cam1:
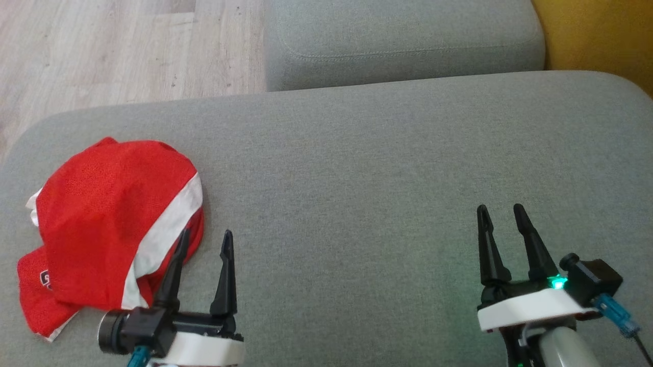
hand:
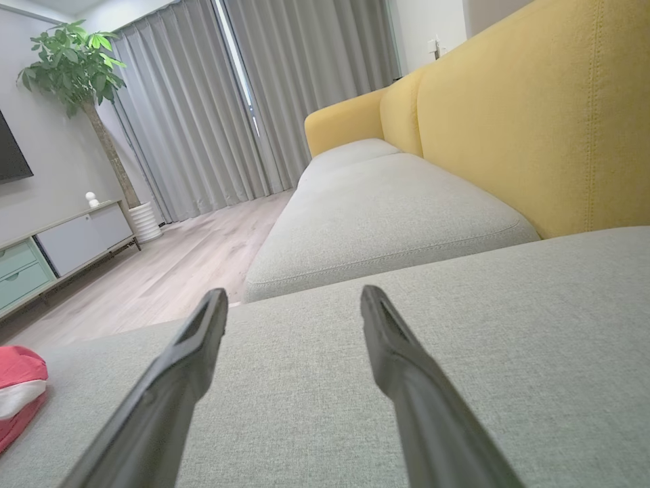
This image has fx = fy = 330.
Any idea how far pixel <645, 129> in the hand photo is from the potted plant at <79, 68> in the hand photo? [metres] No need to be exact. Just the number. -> 3.5
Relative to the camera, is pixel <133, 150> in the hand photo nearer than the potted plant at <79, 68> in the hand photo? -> no
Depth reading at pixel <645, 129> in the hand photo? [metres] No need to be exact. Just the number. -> 0.5
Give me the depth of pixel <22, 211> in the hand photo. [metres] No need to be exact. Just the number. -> 2.2
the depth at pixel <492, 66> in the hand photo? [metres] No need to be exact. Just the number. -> 0.7
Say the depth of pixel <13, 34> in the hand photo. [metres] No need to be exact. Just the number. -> 2.5
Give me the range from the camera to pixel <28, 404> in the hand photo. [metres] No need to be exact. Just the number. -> 0.3
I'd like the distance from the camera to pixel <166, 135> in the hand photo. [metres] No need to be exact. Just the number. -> 3.6
